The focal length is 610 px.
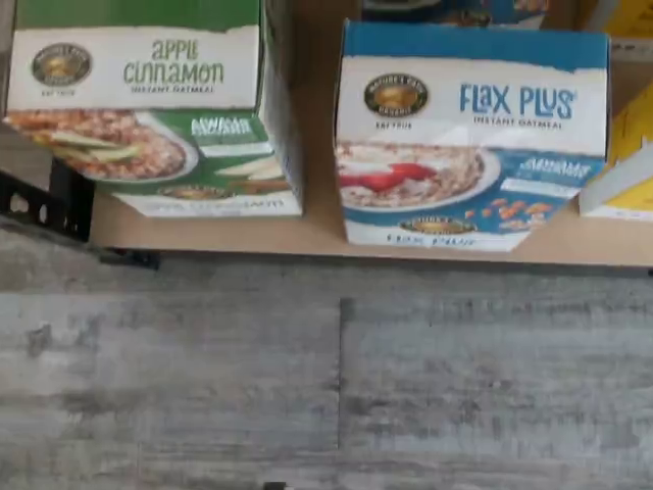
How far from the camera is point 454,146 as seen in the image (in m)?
0.279

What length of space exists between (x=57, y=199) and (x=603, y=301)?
0.453 m

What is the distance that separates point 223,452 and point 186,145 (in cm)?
32.2

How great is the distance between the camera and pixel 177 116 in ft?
0.961

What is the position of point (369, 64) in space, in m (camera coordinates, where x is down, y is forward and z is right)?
(-0.089, 0.288, 0.016)

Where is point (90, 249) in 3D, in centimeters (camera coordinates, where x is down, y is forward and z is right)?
(-0.5, 47.9, -19.0)

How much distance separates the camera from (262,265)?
565 millimetres

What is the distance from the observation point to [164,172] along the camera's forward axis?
14.36 inches

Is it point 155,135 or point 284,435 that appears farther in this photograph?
point 284,435

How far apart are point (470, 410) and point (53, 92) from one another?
406 millimetres

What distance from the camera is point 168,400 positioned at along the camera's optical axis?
555mm

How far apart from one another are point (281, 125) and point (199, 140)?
5.7 centimetres

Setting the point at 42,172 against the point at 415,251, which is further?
the point at 42,172

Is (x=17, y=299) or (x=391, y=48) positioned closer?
(x=391, y=48)

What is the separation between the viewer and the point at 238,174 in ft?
1.211

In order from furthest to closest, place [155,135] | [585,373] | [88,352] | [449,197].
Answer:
[88,352] > [585,373] > [449,197] > [155,135]

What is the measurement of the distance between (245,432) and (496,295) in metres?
0.253

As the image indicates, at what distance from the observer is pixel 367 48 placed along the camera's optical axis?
29.0 cm

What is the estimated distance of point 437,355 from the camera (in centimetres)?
54.2

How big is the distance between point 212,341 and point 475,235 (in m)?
0.270

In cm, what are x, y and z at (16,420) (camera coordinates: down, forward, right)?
(14.9, 56.4, -29.0)

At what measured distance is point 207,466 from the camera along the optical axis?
0.545m

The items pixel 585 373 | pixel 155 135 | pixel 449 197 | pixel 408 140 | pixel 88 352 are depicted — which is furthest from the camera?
pixel 88 352
